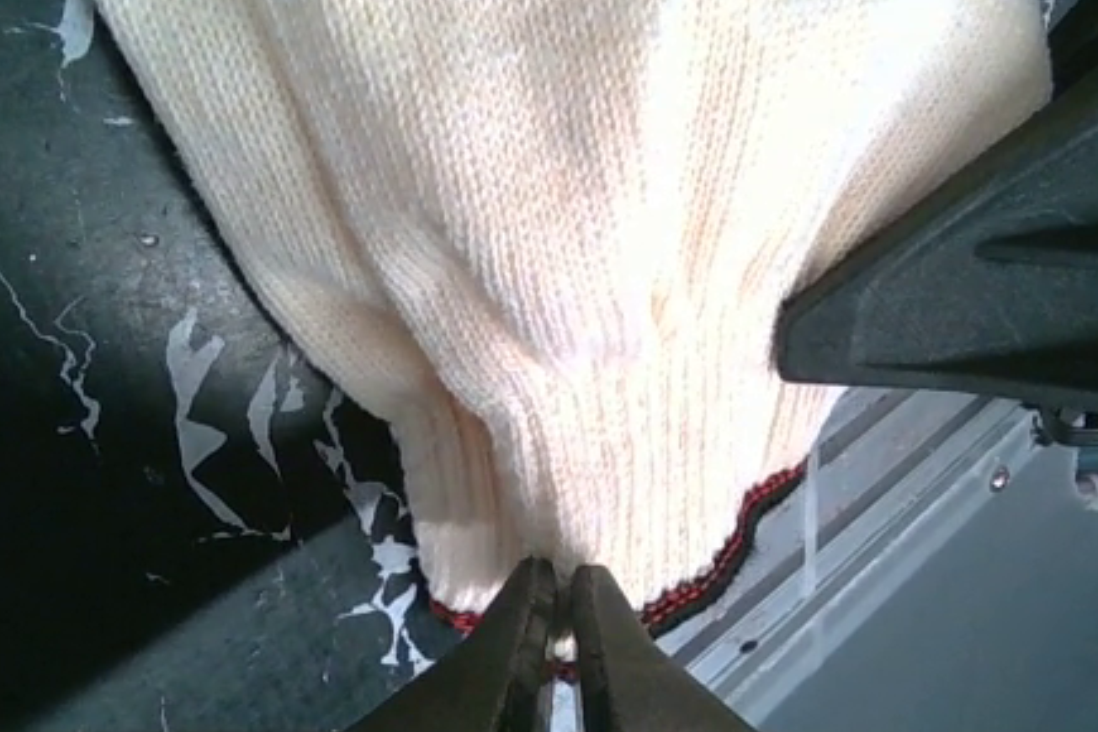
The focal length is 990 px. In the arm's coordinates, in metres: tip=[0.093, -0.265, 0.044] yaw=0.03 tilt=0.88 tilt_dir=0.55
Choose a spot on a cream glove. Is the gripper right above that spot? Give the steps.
Cream glove: at (526, 117)
Spot straight below the gripper: (485, 542)
Error right in the image: about -0.004 m
Error up in the image: about 0.068 m
Image right, in the arm's axes = (cos(yaw), sin(yaw)) = (cos(0.03), sin(0.03)) = (1.000, 0.030)
Image up, in the arm's axes = (-sin(yaw), cos(yaw)) = (-0.030, 1.000)
Move = error right * image right + error up * image up = -0.004 * (1.000, 0.030) + 0.068 * (-0.030, 1.000) = (-0.006, 0.068) m
New position = tip + move = (0.093, -0.265) + (-0.006, 0.068) = (0.087, -0.197) m
Distance to move = sqrt((-0.006)^2 + 0.068^2) = 0.068 m
Lined up (within 0.02 m)? 0.068 >= 0.02, so no
